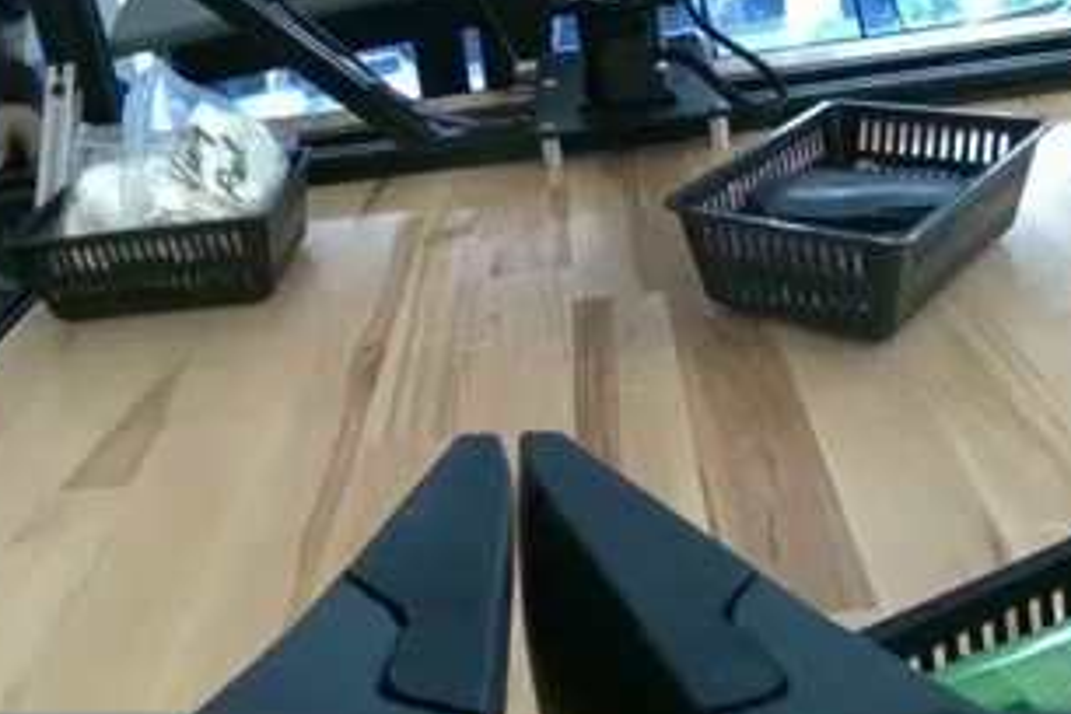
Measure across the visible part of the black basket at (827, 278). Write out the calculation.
True span ≈ 15.0 cm
Opposite edges: (670, 199), (1001, 234)
Span in the image = sqrt((1001 - 670)^2 + (234 - 199)^2) = 333 px
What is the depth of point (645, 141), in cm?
73.7
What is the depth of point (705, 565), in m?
0.076
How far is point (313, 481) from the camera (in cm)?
44.3
